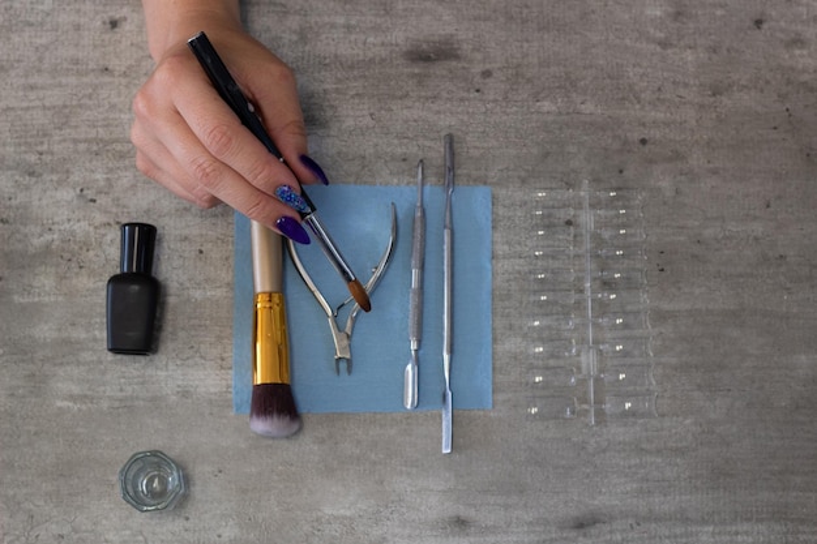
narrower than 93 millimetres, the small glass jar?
Yes
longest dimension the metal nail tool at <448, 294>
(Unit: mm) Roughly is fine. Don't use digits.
One hundred eighty-six millimetres
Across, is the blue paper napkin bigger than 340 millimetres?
No
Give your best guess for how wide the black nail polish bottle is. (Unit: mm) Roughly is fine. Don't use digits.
Twenty-eight millimetres
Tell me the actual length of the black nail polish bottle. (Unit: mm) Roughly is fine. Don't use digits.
Seventy-four millimetres
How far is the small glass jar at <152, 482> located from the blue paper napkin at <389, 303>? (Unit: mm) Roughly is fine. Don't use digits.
One hundred sixty-eight millimetres
